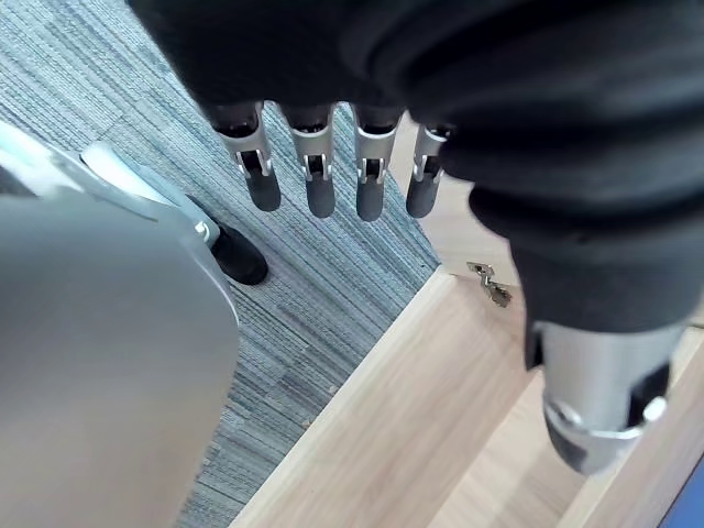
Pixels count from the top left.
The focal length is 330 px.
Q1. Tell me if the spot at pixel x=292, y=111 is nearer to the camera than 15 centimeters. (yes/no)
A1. Yes

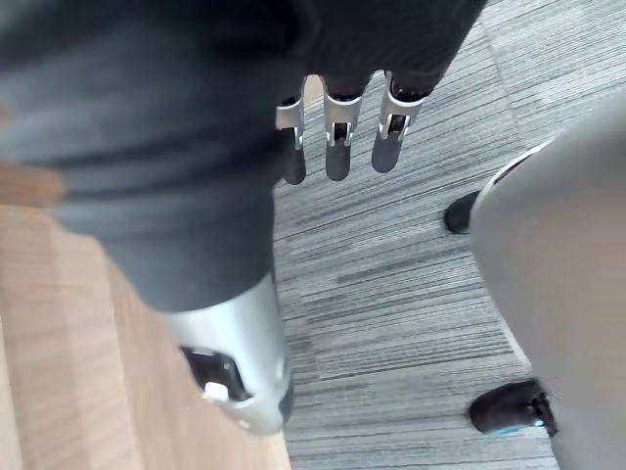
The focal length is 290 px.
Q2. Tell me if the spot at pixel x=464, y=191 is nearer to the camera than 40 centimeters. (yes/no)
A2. No

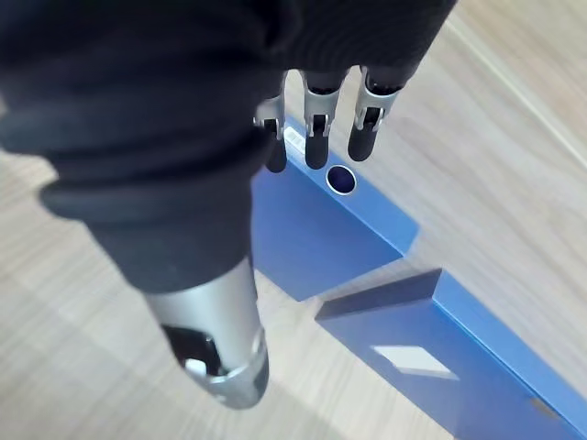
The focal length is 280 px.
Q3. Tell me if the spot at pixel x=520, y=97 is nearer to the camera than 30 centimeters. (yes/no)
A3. Yes

